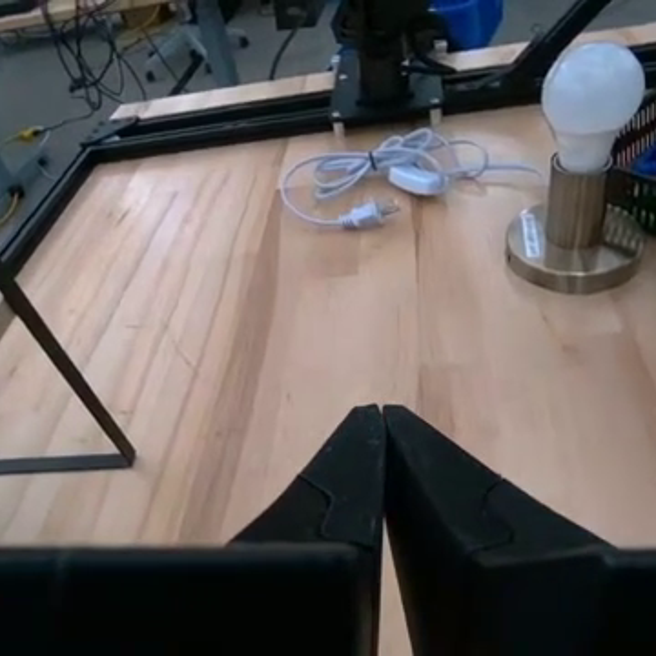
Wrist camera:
> Depth to the white bulb, please.
A) 606 mm B) 353 mm C) 1040 mm D) 1786 mm
B) 353 mm
> How much is the width of the white bulb?
A) 492 mm B) 56 mm C) 116 mm D) 238 mm
B) 56 mm
